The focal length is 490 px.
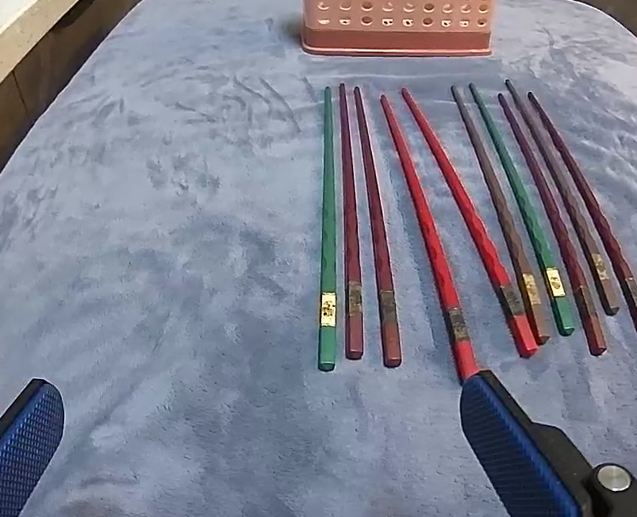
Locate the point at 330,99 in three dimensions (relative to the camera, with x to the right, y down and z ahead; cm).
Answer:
(1.1, -11.9, 35.4)

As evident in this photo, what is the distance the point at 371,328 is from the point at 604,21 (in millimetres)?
603

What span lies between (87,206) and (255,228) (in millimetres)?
108

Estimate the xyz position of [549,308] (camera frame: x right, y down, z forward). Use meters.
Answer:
(0.120, 0.027, 0.231)

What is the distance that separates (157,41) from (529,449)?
1.581ft

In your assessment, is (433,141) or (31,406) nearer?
(31,406)

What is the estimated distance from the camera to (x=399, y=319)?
0.745ft

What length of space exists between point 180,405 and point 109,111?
0.848ft

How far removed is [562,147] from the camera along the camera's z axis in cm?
31.7

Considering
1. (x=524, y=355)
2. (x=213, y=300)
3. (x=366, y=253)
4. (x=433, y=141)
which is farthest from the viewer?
(x=433, y=141)

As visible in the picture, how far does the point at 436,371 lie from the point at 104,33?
2.079 feet

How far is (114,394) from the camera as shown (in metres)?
0.195

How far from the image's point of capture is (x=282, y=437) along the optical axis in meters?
0.187

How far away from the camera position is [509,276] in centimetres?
24.4

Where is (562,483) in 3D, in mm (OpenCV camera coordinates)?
(44, 39, 71)

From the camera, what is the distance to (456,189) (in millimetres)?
281

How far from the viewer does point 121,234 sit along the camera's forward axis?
0.852ft

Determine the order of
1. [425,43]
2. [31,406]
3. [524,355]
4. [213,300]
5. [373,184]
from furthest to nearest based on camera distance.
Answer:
1. [425,43]
2. [373,184]
3. [213,300]
4. [524,355]
5. [31,406]

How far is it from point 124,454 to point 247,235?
0.132 m

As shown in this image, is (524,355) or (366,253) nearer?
(524,355)

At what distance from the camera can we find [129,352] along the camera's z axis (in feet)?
0.688

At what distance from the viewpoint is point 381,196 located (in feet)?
0.929

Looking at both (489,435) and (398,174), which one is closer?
(489,435)
